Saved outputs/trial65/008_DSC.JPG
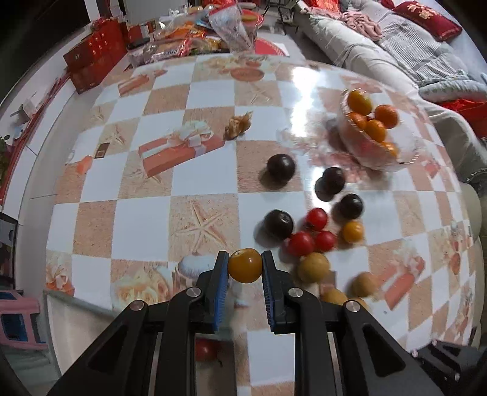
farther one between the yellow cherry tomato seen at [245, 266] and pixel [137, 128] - Pixel [137, 128]
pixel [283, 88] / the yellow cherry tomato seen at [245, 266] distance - 26.0 cm
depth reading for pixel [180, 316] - 6.2 cm
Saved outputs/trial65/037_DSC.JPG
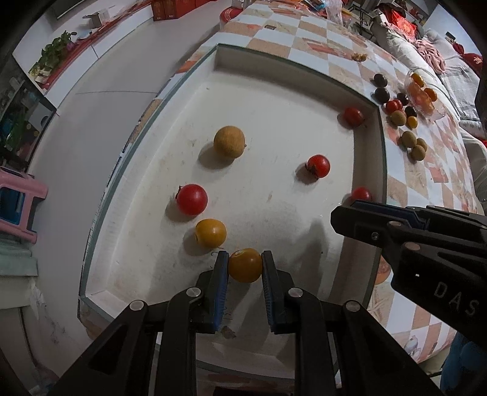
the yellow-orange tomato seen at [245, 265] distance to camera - 10.9 cm
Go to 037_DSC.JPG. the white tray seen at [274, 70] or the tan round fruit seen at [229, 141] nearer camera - The tan round fruit
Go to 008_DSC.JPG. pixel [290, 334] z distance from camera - 13.7 cm
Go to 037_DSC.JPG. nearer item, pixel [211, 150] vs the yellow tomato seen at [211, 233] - The yellow tomato seen at [211, 233]
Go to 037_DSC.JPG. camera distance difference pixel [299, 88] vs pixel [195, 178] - 3.7 cm
